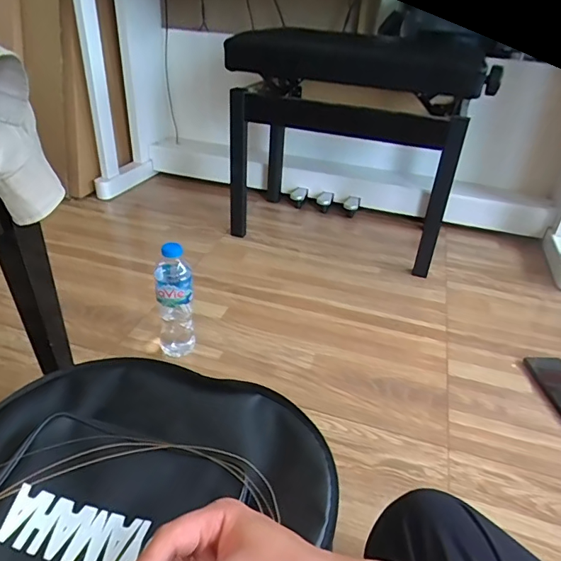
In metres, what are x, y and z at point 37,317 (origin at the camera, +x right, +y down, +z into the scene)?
(-0.330, 0.050, 0.611)

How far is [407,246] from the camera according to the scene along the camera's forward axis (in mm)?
1244

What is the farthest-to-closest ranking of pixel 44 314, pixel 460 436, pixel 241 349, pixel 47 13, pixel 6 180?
pixel 47 13
pixel 241 349
pixel 460 436
pixel 44 314
pixel 6 180

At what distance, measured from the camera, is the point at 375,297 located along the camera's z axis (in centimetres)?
101.8

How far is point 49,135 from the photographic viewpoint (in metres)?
1.357

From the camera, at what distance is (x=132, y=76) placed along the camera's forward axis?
1456mm

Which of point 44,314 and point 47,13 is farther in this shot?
point 47,13

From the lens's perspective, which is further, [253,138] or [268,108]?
[253,138]

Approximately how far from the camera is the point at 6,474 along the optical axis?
0.459 meters

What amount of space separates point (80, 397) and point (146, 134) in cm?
119.5

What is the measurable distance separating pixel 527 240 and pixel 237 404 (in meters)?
1.076

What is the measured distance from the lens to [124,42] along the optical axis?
1.393m

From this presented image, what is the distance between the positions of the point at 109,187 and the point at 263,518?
1309 mm

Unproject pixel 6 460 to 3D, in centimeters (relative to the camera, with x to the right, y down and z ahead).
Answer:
(-28.6, 18.7, 47.0)

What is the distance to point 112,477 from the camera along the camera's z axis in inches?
18.74

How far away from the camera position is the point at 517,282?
1114 mm

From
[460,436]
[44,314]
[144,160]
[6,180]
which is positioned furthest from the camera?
[144,160]

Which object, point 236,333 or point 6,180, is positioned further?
point 236,333

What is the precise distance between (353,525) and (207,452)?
231mm

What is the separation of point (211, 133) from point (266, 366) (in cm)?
96.4

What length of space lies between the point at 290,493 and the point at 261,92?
102.9 cm

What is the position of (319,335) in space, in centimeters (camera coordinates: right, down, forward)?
(7.9, 11.0, 90.4)

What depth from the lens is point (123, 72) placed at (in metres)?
1.450
